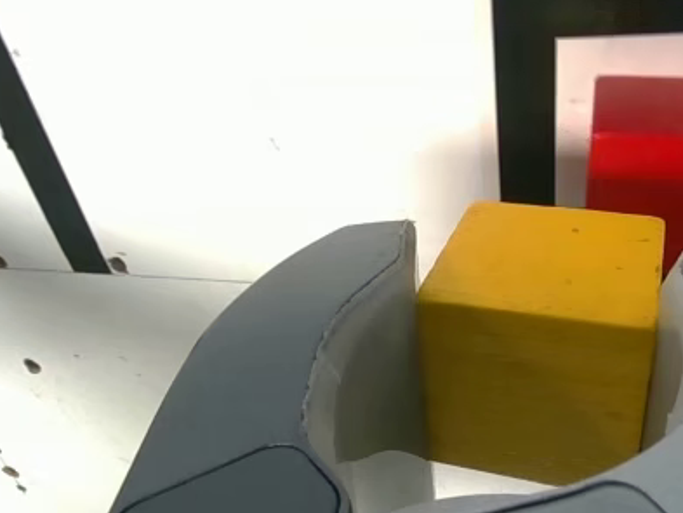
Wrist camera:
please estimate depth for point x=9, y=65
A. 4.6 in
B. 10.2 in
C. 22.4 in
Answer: B
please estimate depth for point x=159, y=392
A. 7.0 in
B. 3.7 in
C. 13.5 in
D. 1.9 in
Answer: C
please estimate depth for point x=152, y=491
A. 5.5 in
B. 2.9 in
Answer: B
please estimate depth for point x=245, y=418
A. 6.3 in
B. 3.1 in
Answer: B
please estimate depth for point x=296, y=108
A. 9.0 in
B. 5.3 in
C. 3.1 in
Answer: A
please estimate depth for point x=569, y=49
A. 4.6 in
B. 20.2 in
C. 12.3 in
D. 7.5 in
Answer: D
